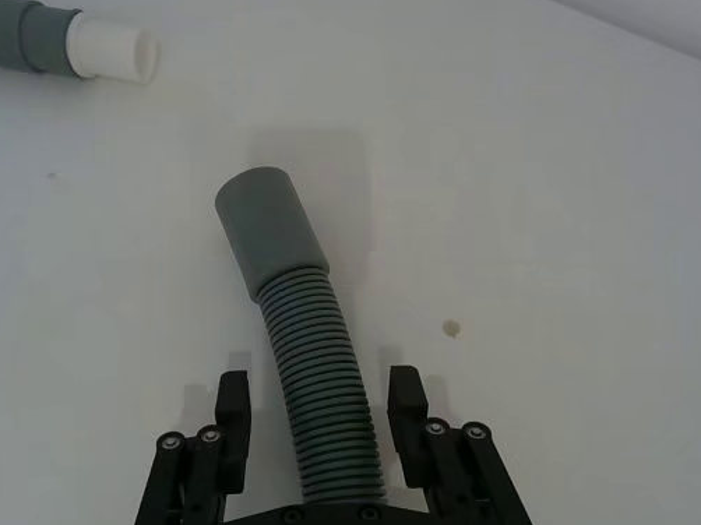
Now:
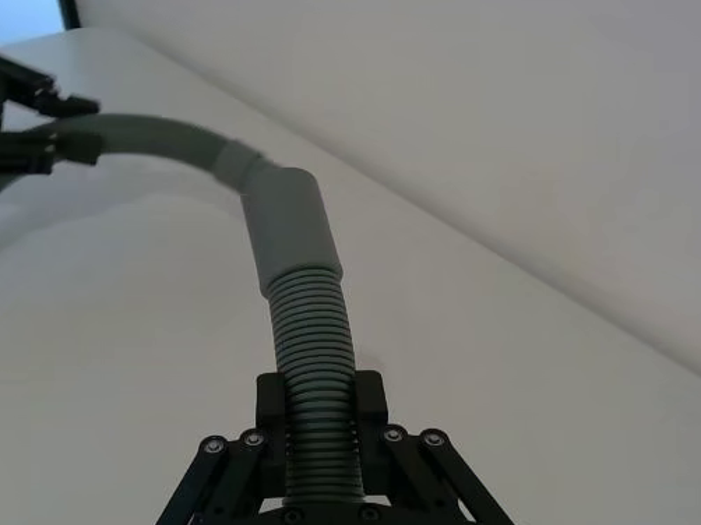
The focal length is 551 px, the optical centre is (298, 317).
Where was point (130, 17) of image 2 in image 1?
out of view
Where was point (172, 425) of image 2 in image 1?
[14, 322]
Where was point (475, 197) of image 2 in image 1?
out of view
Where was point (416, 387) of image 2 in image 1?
[364, 179]
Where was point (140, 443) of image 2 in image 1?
out of view
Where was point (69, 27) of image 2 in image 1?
out of view
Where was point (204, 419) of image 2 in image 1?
[60, 301]
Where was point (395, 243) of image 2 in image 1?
out of view
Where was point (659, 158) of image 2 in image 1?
out of view
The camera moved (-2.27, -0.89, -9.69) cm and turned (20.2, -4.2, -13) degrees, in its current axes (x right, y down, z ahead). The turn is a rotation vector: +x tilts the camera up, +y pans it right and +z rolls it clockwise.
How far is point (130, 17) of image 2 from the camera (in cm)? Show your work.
Match in image 1: out of view, so can't triangulate
Depth ≈ 56.1 cm
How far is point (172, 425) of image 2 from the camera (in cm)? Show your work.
Match in image 1: (14, 322)
Lens distortion: small
With the camera's turn undone = (14, 322) rotated by (-20.2, 4.2, 13) degrees = (36, 457)
Shift in x = 36 − 172 = -136 px
Pixels from centre = 36 − 298 = -262 px
Depth = (focal length × move right − pixels from centre × move ahead) / shift = (551 × (-2.27) − (-262) × (-9.69)) / (-136) = (-1250.77 − 2538.78) / (-136) = -3789.55 / (-136) = 27.9 cm
